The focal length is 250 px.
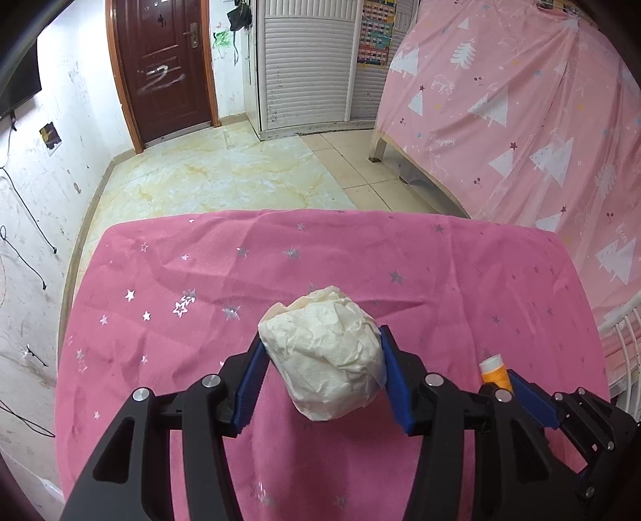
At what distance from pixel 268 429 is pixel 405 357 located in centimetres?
8.5

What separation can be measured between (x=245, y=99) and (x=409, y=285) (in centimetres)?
230.9

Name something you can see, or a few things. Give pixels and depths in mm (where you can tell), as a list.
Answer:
- white louvred cabinet (308,60)
- dark brown door (160,68)
- bench (160,305): 149 mm

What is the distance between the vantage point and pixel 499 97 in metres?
0.655

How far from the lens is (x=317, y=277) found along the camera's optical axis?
6.77 inches

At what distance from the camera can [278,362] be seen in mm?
100

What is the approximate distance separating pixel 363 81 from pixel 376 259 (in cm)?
209.7

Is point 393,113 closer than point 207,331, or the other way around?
point 207,331

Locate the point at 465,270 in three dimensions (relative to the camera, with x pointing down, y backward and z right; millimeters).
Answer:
(-2, -185, 122)

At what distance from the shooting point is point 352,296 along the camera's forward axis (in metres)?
0.166

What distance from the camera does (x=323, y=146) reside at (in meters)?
1.680

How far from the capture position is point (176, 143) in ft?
5.643

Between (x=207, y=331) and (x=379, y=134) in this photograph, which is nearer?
(x=207, y=331)

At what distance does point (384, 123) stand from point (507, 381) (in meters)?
1.610

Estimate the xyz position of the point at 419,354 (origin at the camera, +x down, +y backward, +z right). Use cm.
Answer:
(5.3, -14.6, 6.3)

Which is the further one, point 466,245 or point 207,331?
point 466,245

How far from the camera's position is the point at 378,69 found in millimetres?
1473

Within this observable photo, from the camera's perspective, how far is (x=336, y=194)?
1363mm
